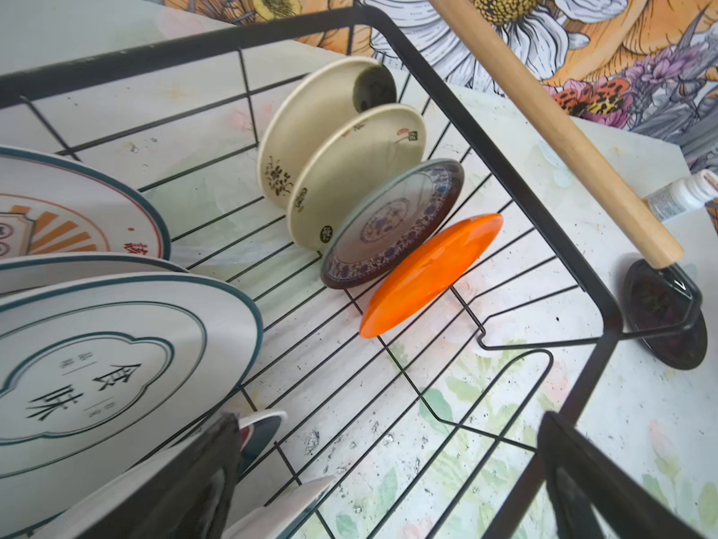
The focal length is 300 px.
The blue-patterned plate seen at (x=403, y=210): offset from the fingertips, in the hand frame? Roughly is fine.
15 millimeters right; 2 millimeters up; 204 millimeters forward
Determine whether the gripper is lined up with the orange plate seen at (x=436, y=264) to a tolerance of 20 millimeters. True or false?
false
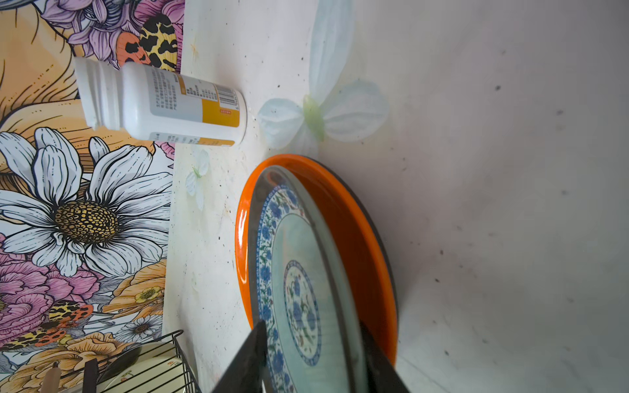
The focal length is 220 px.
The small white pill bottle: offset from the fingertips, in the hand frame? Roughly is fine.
99 millimeters left; 77 millimeters up; 111 millimeters forward
